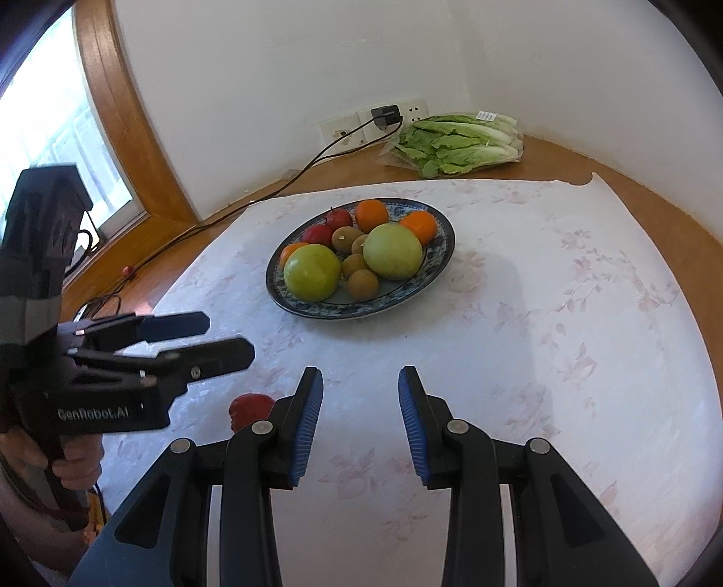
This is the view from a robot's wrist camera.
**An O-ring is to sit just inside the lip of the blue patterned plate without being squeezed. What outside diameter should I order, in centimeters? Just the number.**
16.2

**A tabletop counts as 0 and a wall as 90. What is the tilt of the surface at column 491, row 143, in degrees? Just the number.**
34

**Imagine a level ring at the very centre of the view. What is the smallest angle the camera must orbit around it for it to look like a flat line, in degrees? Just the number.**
42

